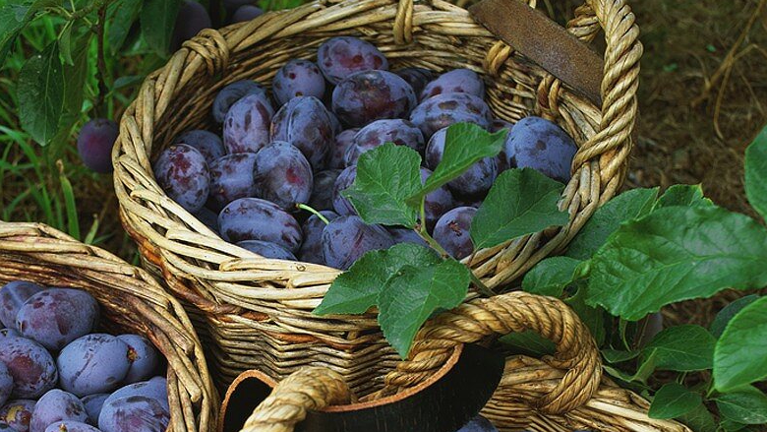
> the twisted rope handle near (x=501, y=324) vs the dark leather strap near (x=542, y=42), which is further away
dark leather strap
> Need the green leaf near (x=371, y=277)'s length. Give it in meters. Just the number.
0.060
